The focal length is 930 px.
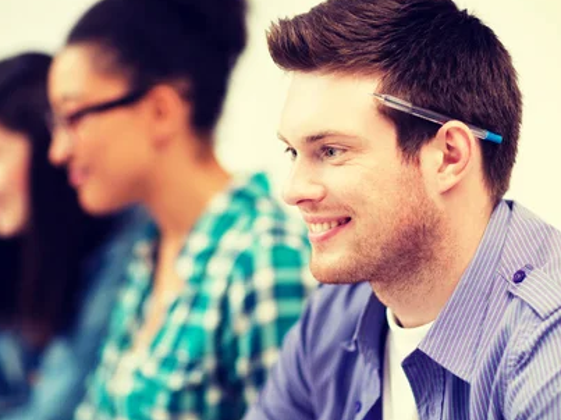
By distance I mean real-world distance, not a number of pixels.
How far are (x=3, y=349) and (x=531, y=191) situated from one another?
1465 mm

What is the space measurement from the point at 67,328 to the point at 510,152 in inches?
53.5

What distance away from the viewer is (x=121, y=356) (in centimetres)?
186

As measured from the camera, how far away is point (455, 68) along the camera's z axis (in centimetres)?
107

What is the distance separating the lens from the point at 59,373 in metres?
2.11

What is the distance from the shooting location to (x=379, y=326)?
1.20m

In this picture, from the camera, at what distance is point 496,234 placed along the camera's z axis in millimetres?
1086

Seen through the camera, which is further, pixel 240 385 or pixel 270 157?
pixel 270 157

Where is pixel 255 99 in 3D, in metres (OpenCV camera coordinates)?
(-0.05, -0.24, 2.02)

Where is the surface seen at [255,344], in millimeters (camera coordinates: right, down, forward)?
(-42, 227, 1566)

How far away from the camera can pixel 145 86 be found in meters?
1.83

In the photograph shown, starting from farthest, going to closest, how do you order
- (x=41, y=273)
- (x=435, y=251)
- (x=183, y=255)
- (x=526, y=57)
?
(x=41, y=273)
(x=183, y=255)
(x=526, y=57)
(x=435, y=251)

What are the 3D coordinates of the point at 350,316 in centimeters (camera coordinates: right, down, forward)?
(9, 14, 125)

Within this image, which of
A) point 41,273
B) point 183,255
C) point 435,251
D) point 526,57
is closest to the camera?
point 435,251

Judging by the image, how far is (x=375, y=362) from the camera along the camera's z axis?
118cm

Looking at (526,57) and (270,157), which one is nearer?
(526,57)

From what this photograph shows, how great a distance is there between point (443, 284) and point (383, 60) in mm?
275

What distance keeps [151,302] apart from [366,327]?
80 cm

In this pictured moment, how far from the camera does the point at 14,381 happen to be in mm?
2351

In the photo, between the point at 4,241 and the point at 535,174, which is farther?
the point at 4,241

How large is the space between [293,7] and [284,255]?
1.83 feet

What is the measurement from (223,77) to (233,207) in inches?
11.9

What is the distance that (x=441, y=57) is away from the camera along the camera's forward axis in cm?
107
